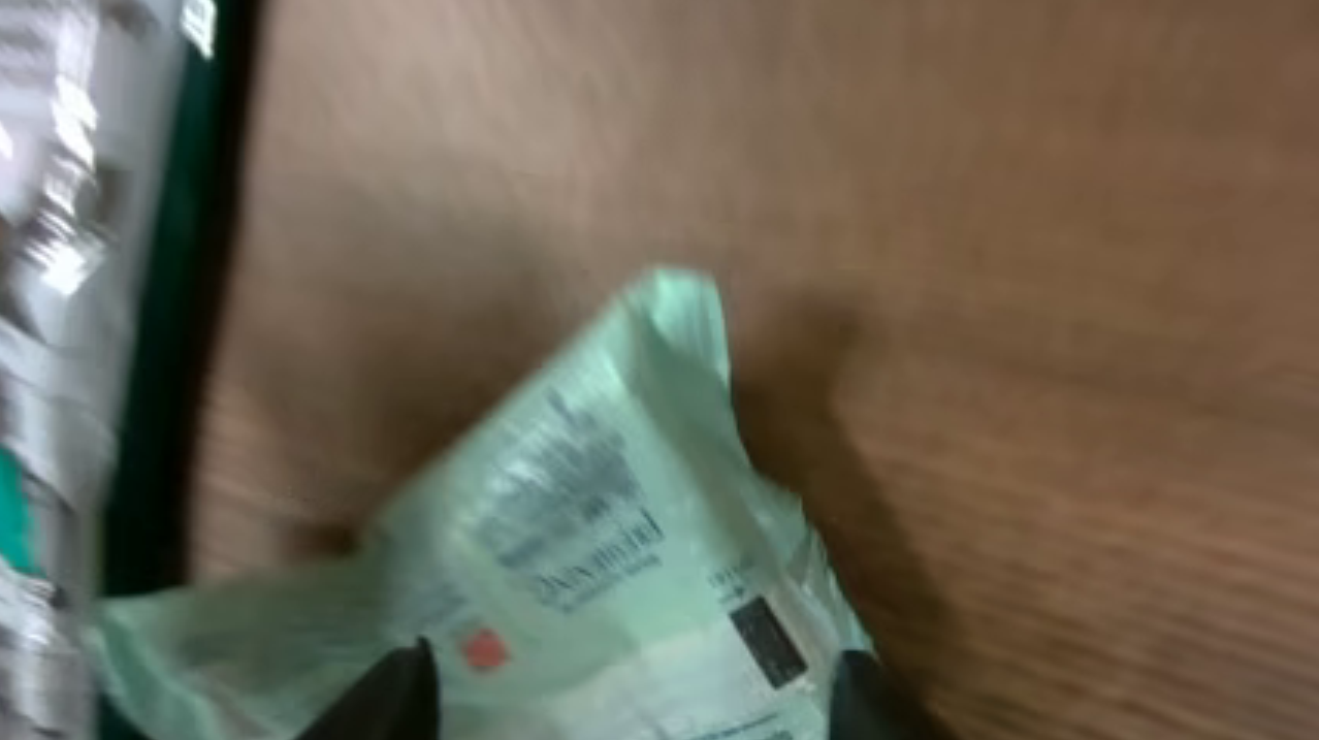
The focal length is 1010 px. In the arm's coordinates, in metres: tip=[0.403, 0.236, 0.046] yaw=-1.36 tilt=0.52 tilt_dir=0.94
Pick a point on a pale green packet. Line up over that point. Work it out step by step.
Pale green packet: pixel (596, 561)
Where the gripper would land: (716, 606)
Offset right in the picture ≈ -0.016 m
Offset up in the picture ≈ 0.003 m
Picture right, in the arm's axes = (cos(yaw), sin(yaw)) = (cos(-1.36), sin(-1.36)) = (0.209, -0.978)
Picture up, in the arm's axes = (-sin(yaw), cos(yaw)) = (0.978, 0.209)
Move = offset right × picture right + offset up × picture up = -0.016 × (0.209, -0.978) + 0.003 × (0.978, 0.209) = (0.000, 0.016) m
Goal = tip + move = (0.403, 0.236) + (0.000, 0.016) = (0.403, 0.252) m
Distance to move = √(0.000² + 0.016²) = 0.016 m
Lined up before the move (within 0.02 m)? 0.016 < 0.02, so yes
